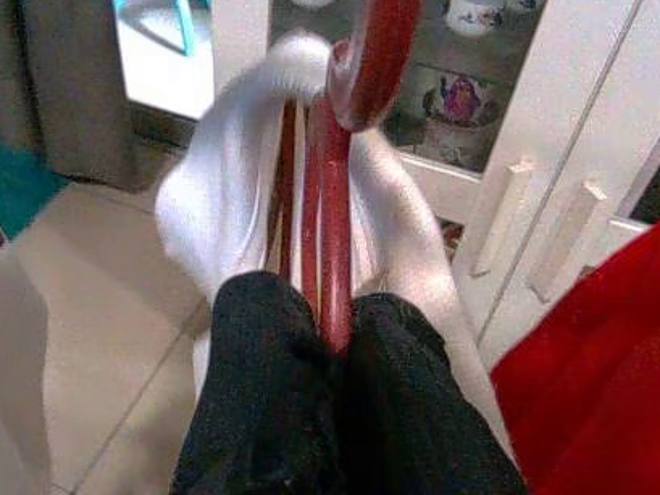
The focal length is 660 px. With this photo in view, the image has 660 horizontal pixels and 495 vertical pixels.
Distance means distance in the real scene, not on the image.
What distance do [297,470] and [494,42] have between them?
65.3 centimetres

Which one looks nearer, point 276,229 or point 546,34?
point 276,229

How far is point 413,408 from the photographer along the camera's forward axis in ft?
0.227

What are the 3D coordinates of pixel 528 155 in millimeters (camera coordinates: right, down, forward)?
(185, -86, 632)

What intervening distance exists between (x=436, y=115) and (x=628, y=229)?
0.225m

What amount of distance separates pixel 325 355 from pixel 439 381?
0.044 feet

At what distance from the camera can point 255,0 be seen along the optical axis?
627 millimetres

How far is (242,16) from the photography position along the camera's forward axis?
639 millimetres

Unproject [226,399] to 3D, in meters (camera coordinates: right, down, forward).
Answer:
(-0.011, 0.016, 0.067)

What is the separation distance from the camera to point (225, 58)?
0.666 m

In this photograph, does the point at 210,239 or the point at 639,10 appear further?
the point at 639,10

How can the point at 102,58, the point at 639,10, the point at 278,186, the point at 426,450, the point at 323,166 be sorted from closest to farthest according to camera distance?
the point at 426,450
the point at 323,166
the point at 278,186
the point at 639,10
the point at 102,58

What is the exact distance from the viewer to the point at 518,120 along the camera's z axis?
624 mm

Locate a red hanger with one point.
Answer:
(360,55)

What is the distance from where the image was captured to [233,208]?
0.151 metres

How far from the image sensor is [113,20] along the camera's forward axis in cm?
101.3

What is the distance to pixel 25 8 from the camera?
0.984 metres
